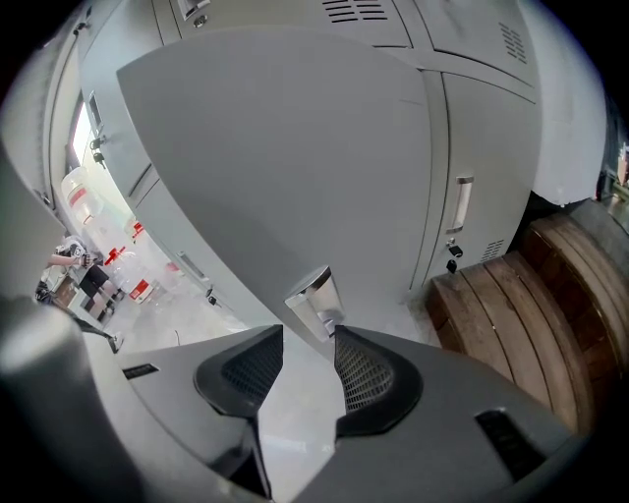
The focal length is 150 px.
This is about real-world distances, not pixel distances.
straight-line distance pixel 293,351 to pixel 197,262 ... 344 millimeters
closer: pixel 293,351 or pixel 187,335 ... pixel 293,351
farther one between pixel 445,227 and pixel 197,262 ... pixel 197,262
